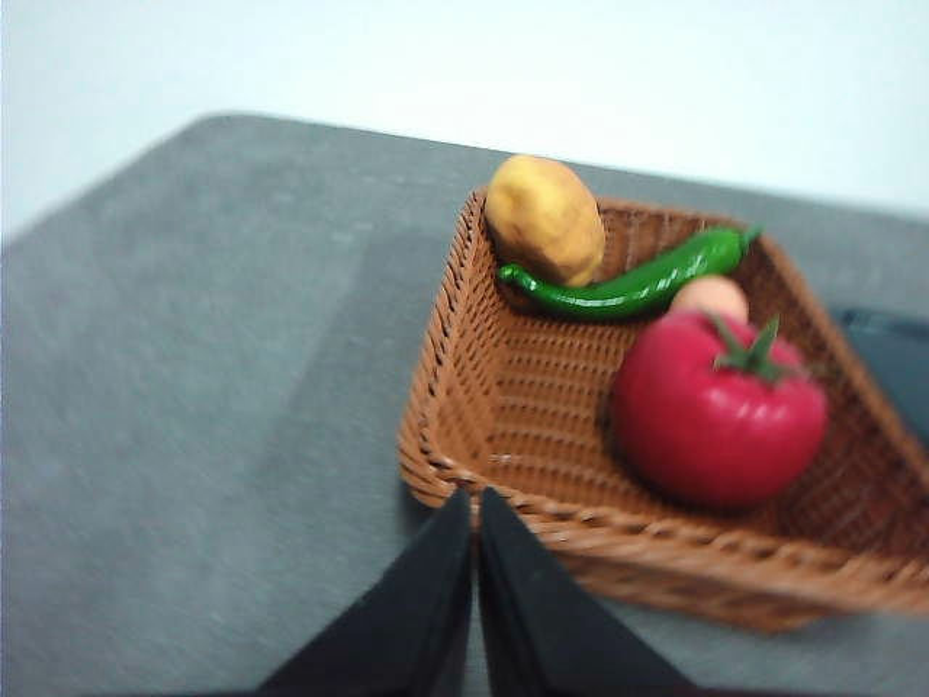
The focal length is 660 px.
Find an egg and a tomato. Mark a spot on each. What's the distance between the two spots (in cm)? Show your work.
Egg: pixel (711, 294), depth: about 37.3 cm
Tomato: pixel (717, 407), depth: about 24.8 cm
Offset across the image: about 6.8 cm
Depth offset = 37.3 - 24.8 = 12.5 cm
Straight-line distance = sqrt(offset across the image^2 + depth offset^2) = sqrt(6.8^2 + 12.5^2) = 14.2 cm
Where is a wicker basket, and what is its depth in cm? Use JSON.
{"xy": [511, 385], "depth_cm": 34.0}
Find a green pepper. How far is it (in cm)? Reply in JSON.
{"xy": [714, 250], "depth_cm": 40.0}
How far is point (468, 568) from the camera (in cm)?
10.7
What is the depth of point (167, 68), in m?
0.66
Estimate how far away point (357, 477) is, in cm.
28.3
